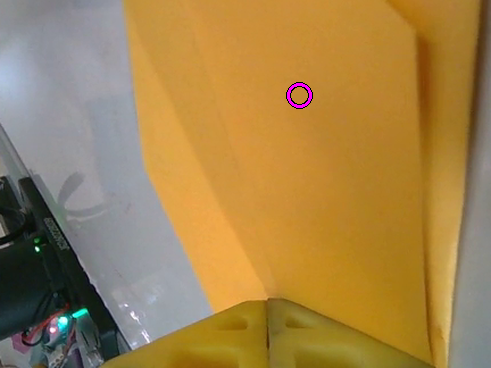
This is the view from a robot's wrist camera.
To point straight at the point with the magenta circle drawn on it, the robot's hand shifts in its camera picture up.
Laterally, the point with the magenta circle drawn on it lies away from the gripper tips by 0.4 centimetres to the right.
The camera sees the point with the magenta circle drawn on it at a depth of 7.0 centimetres.
